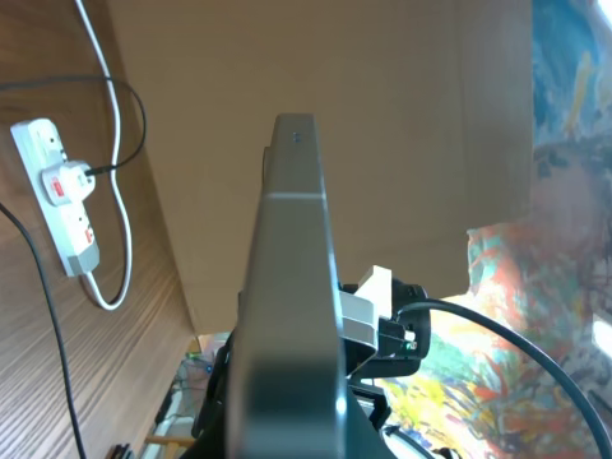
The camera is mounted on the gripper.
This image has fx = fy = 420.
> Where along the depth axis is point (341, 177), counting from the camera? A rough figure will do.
around 86 cm
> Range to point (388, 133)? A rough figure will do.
around 83 cm
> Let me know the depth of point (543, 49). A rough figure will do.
around 207 cm
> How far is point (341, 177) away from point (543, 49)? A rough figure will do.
around 183 cm
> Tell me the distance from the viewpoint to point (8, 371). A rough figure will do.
around 42 cm
